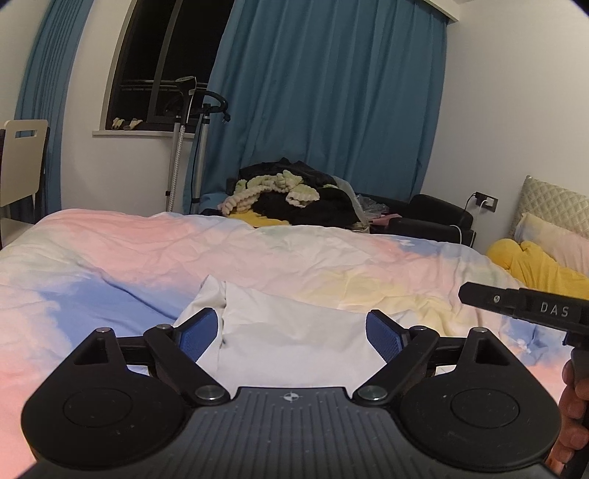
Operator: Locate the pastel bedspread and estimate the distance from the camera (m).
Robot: [147, 254], 0.5 m
